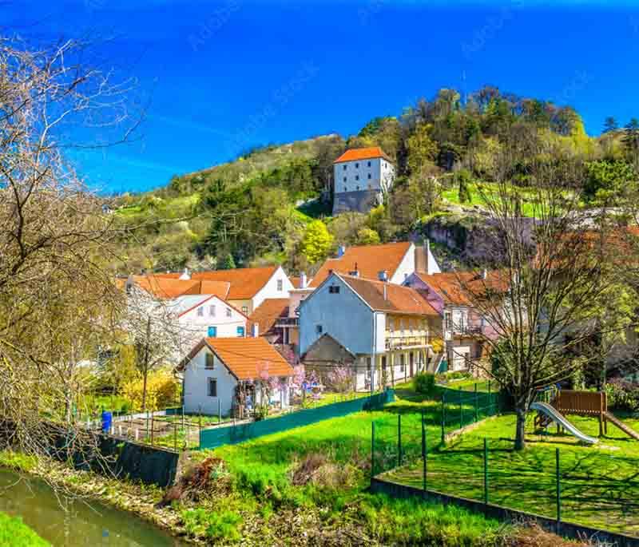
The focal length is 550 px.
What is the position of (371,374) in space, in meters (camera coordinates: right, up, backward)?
(3.33, -6.51, -35.28)

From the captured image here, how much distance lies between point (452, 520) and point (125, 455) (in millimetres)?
13108

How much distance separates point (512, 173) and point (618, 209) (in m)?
5.12

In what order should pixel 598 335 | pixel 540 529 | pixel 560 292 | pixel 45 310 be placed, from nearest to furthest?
pixel 45 310
pixel 540 529
pixel 560 292
pixel 598 335

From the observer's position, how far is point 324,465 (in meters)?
16.7

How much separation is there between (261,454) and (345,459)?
3.23 meters

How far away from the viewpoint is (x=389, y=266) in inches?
1998

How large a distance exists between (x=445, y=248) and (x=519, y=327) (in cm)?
5553

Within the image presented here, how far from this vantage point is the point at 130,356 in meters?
21.1

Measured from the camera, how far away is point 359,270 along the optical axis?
51781 millimetres

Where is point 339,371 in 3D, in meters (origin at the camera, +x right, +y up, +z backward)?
(1.23, -6.20, -34.38)

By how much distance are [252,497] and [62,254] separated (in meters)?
13.6

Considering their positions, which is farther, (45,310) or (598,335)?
(598,335)

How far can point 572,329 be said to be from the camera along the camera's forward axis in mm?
27297

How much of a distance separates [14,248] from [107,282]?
2.78 ft

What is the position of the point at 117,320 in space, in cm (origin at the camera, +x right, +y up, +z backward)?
(-211, -49, -567)

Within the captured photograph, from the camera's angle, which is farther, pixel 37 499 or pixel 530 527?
pixel 37 499

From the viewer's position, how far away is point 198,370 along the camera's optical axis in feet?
88.8

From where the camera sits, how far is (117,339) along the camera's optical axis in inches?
236

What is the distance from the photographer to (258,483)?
16.8 m

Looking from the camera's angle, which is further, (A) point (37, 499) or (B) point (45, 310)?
(A) point (37, 499)

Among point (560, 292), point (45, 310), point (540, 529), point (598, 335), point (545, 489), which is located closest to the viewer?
point (45, 310)

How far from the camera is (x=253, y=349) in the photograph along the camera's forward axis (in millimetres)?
28297
